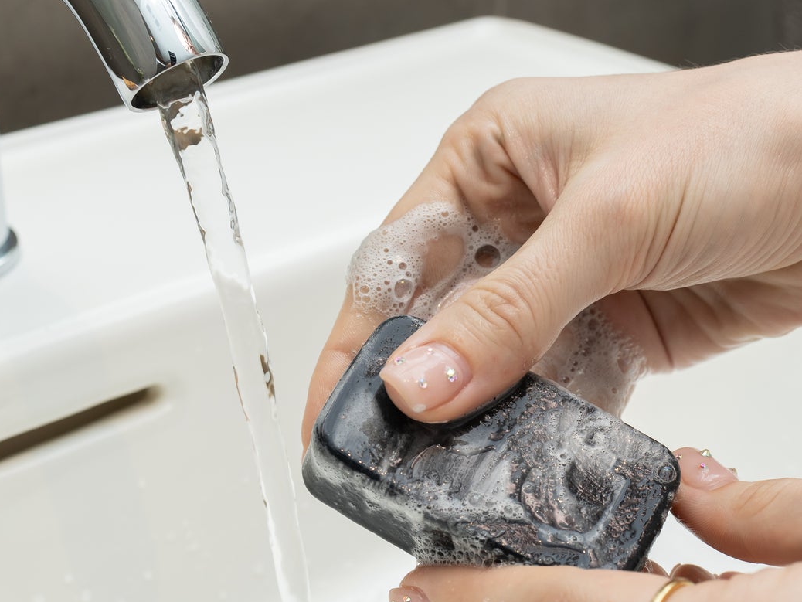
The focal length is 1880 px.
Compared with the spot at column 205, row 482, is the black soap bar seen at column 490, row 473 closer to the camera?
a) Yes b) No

a) Yes

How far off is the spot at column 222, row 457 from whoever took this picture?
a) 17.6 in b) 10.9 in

a) 17.6 in

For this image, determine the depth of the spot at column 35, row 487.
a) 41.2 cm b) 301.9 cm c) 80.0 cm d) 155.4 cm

a) 41.2 cm

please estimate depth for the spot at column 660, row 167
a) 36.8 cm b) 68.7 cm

a) 36.8 cm

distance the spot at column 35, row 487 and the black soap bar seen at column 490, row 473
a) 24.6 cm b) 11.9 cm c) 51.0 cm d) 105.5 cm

b) 11.9 cm

